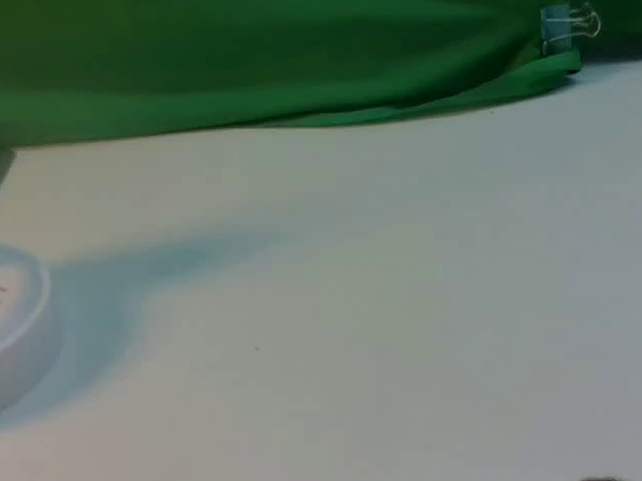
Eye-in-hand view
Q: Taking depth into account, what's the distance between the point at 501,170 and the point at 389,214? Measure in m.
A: 0.081 metres
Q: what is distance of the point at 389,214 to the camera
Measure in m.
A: 0.523 metres
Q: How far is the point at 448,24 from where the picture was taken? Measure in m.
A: 0.644 metres
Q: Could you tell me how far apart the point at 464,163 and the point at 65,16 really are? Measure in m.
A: 0.279 metres
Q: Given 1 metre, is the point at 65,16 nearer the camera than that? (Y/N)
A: Y
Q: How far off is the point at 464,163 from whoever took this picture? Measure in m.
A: 0.569 metres
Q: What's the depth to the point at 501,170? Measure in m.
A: 0.555 metres
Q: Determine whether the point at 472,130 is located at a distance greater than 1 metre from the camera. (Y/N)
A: N
